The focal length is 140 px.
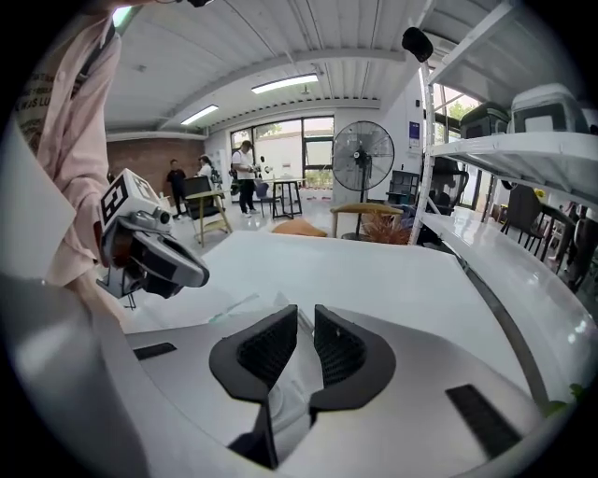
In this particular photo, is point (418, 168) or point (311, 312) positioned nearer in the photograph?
point (311, 312)

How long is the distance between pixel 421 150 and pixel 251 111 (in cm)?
481.8

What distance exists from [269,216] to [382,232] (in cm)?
271.8

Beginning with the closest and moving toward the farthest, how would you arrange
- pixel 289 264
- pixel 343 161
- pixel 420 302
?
pixel 420 302 < pixel 289 264 < pixel 343 161

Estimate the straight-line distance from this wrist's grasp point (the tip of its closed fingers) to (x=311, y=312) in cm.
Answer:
10.4

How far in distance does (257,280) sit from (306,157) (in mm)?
4302

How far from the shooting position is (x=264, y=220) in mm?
2805

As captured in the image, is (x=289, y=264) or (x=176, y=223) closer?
(x=289, y=264)

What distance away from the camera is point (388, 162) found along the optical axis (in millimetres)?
1345

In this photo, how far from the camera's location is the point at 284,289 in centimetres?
23.4

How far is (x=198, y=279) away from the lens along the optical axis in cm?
13.6

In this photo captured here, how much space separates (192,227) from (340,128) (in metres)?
4.39

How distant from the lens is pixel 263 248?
1.185 ft

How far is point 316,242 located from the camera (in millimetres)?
389

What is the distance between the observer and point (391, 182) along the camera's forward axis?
122.44 inches

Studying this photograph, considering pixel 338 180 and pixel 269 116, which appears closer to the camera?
pixel 338 180

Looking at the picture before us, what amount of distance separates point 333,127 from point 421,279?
4373 millimetres

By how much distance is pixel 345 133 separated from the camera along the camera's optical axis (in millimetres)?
1324

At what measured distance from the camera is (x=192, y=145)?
130.39 inches

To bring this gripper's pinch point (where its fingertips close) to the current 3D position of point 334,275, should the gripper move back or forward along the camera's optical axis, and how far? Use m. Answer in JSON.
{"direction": "forward", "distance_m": 0.157}

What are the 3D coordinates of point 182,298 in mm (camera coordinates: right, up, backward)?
(-227, -114, -200)

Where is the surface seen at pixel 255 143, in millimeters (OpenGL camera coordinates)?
(-1582, 2992, -3865)

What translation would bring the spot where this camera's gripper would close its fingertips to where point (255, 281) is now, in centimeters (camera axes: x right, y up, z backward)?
(-8.7, -3.2, -14.6)

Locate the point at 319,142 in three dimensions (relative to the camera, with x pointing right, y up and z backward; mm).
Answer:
(394, 2699, -3558)

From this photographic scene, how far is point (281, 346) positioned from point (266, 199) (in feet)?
10.35

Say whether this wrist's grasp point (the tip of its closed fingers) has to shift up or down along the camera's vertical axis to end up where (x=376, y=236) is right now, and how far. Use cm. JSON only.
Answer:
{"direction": "up", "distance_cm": 5.5}

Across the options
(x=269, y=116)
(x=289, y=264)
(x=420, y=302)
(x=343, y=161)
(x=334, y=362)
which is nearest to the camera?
(x=334, y=362)
